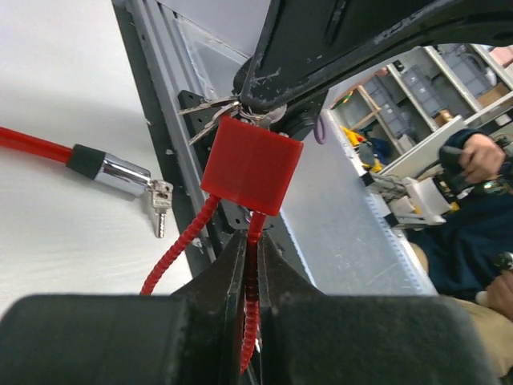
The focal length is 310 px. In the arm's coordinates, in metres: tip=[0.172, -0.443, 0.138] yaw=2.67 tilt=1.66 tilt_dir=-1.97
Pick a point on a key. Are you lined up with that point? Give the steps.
Key: at (161, 188)
Going straight down, the gripper lands at: (135, 323)
Gap right in the image: about -0.018 m, ignoring height (the point only appears right of the landing spot because of the viewpoint)
Gap up in the image: about 0.105 m
Image right, in the arm's axes = (cos(yaw), sin(yaw)) = (cos(2.67), sin(2.67)) = (-0.891, 0.454)
Image up, in the arm's axes = (-sin(yaw), cos(yaw)) = (-0.454, -0.891)
Move = gap right * image right + gap up * image up = -0.018 * (-0.891, 0.454) + 0.105 * (-0.454, -0.891) = (-0.032, -0.102) m
Target = tip + move = (0.172, -0.443) + (-0.032, -0.102) = (0.140, -0.545) m
Distance to move = sqrt((-0.032)^2 + (-0.102)^2) = 0.107 m
Lined up (within 0.02 m)? 0.107 >= 0.02, so no
